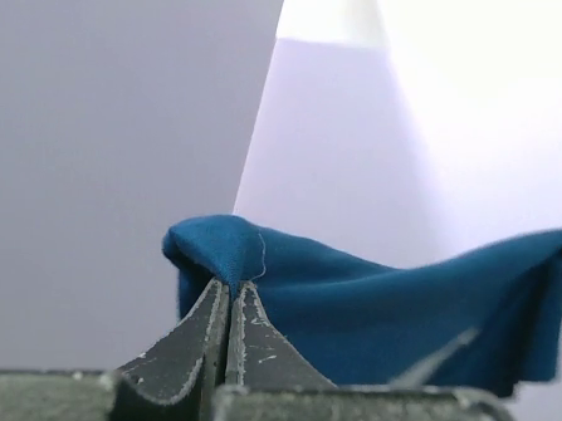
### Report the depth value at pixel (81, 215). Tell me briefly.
Pixel (81, 215) appears at a camera distance of 78.8 centimetres.

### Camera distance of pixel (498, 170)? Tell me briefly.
Pixel (498, 170) sits 82.3 centimetres from the camera.

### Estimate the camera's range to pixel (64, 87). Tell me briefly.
Seen from the camera, pixel (64, 87) lies at a depth of 70.0 centimetres.

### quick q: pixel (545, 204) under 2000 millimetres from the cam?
yes

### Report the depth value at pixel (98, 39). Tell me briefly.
In this image, the depth of pixel (98, 39) is roughly 71.9 centimetres.

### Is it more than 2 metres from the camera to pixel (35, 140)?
no

